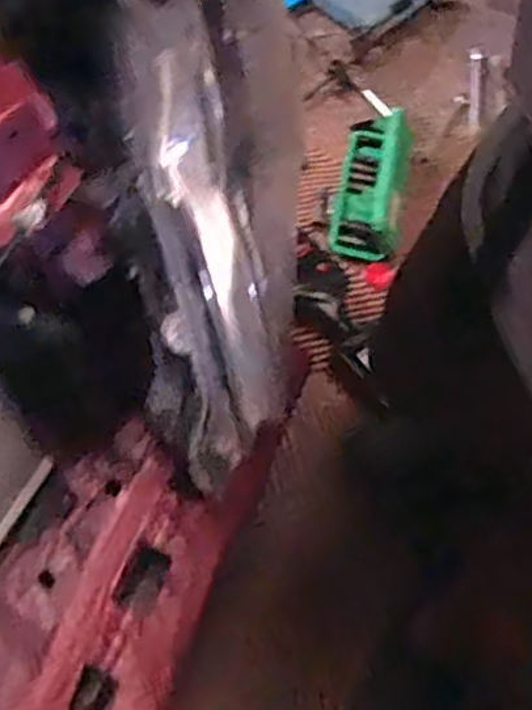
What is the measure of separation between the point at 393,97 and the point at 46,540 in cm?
113.5

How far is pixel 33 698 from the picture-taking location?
590 millimetres

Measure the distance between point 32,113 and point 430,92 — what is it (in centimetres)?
134.1

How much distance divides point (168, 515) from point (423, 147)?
118.1 centimetres

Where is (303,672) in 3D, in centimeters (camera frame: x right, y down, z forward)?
(4.6, 39.1, 118.1)

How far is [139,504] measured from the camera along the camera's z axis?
637mm

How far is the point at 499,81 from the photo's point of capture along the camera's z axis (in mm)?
1625

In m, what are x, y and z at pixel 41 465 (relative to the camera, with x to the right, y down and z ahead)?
(-0.240, 0.106, 0.894)

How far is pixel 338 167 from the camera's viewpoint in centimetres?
154.0

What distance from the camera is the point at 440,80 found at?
5.431 ft

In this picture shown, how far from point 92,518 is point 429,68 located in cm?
121.1

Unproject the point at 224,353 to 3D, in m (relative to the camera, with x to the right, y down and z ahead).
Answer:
(-0.027, -0.007, 0.534)

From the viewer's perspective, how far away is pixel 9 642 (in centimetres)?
91.6

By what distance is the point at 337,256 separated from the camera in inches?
55.33

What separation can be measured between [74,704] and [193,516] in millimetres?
138

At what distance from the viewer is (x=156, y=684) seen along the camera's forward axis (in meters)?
0.623

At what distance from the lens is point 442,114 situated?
1628mm
